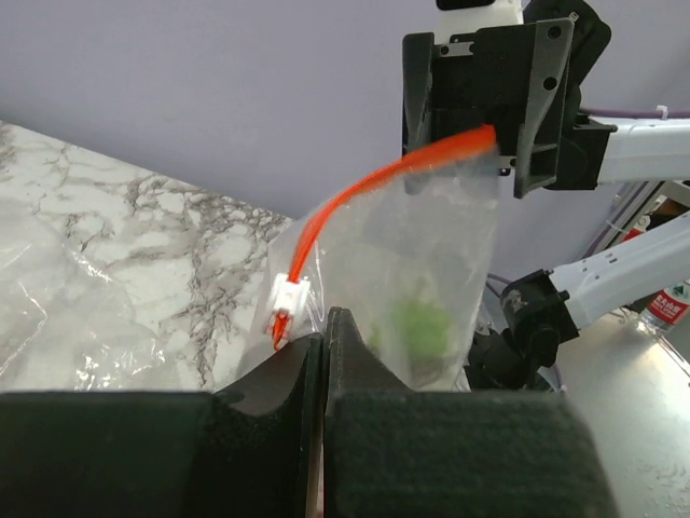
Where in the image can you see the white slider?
(289,294)

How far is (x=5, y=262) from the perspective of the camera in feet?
1.335

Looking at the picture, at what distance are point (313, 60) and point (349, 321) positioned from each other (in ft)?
1.897

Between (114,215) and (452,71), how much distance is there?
1.452 feet

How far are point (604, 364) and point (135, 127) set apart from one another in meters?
0.862

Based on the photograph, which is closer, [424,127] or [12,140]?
[424,127]

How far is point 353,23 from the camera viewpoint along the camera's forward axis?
588mm

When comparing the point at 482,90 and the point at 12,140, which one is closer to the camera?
the point at 482,90

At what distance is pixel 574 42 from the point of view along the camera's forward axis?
1.084 ft

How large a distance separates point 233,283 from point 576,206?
2.021 ft

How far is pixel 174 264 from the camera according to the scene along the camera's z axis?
0.499 m

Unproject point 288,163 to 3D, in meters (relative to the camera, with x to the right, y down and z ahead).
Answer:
(-0.099, -0.166, 0.692)

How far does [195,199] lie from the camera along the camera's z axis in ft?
2.088

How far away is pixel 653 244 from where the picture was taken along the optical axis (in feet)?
1.466

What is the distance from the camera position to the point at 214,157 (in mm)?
683

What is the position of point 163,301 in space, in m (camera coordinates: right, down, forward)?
(-0.197, 0.039, 0.446)

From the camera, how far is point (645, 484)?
1.666ft

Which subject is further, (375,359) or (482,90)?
(482,90)
